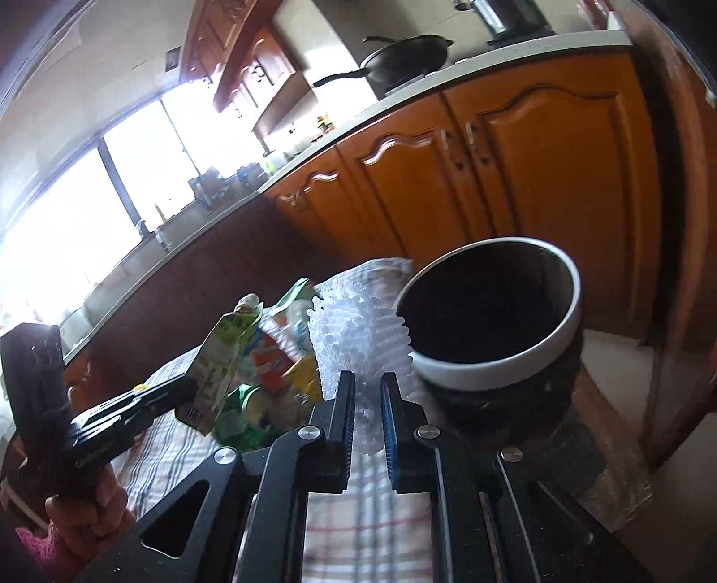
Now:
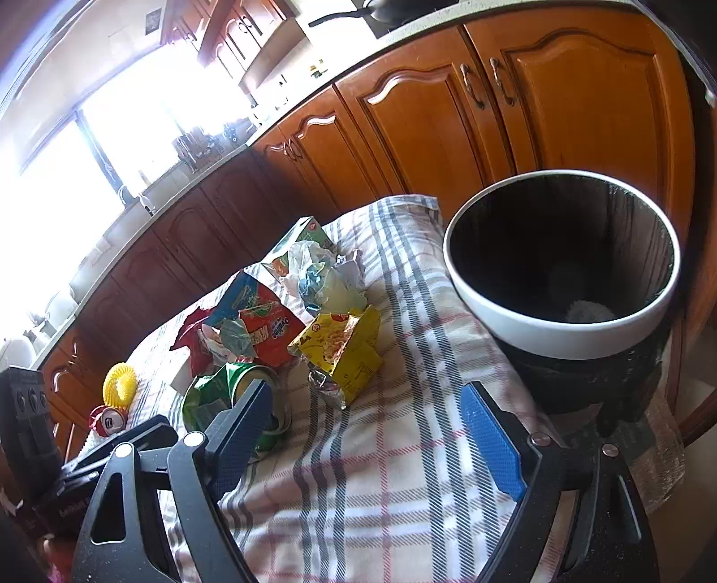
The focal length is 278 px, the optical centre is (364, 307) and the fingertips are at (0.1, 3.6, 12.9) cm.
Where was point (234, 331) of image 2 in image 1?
[246, 365]
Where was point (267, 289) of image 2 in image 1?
[270, 337]
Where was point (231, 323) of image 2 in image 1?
[244, 359]
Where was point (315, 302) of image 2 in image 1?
[304, 346]
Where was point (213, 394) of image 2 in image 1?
[231, 405]
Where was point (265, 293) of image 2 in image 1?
[269, 339]
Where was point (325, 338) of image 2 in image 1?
[307, 370]
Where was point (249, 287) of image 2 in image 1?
[258, 334]
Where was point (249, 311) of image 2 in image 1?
[258, 351]
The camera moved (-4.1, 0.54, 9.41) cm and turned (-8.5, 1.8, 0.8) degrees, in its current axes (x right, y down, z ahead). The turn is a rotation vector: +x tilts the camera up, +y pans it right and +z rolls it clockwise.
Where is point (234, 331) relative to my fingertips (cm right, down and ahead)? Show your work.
In image 1: (246, 365)
Lens distortion: small
Without the rotation = (246, 365) rotated by (8.5, -1.8, -0.8) degrees = (239, 325)
Parallax in y = 325 - 331 = -6 px, too small to triangulate
Depth: about 20.3 cm
Right of the camera: about -10.3 cm
Down from the camera: about 1.9 cm
From the fingertips = (right, down, depth) - fingertips = (-10.3, 1.9, 20.3) - (0.1, 3.6, 12.9) = (-10.4, -1.7, 7.4) cm
Would closing now pinch that exact spot? no
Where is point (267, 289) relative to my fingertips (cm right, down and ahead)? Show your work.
In image 1: (270, 337)
Lens distortion: small
Without the rotation = (270, 337) rotated by (8.5, -1.8, -0.8) degrees = (261, 297)
Parallax in y = 297 - 289 = 8 px, too small to triangulate
Depth: about 23.7 cm
Right of the camera: about -8.6 cm
Down from the camera: about -1.6 cm
From the fingertips = (right, down, depth) - fingertips = (-8.6, -1.6, 23.7) - (0.1, 3.6, 12.9) = (-8.7, -5.2, 10.8) cm
Would closing now pinch that exact spot? no
